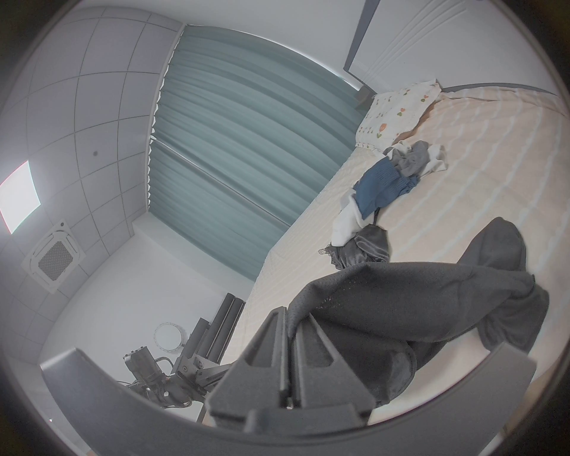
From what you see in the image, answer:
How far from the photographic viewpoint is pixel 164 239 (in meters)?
2.526

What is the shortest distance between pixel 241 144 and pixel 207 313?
2805 millimetres

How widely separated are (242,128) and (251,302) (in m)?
1.775

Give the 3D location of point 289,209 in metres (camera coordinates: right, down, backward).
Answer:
(0.071, -0.240, -1.955)

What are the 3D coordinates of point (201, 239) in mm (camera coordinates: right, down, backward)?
(-1561, 215, -2684)

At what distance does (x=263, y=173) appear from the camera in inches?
68.87

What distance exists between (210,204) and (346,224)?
2.169m

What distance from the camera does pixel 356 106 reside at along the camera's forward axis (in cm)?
116.6

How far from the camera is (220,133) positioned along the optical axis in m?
1.548

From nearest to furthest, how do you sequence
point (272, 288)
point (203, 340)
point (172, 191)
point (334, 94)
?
point (272, 288) < point (334, 94) < point (203, 340) < point (172, 191)

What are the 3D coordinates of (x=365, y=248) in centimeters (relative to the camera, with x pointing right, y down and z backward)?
(21.7, 5.5, -38.1)

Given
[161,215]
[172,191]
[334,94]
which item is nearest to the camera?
[334,94]

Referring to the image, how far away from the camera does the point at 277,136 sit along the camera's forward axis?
147.5 cm

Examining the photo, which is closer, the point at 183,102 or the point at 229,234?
the point at 183,102

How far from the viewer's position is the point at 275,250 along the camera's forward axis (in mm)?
1674

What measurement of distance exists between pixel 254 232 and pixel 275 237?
1.060 feet

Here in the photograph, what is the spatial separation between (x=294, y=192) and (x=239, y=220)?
949 mm

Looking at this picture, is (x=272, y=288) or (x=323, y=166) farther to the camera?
(x=323, y=166)

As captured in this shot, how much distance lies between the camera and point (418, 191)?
34.3 cm

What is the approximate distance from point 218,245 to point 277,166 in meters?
1.806

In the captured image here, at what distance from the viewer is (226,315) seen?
233.9 centimetres

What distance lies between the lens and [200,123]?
4.943 ft

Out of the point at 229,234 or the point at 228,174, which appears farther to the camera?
the point at 229,234
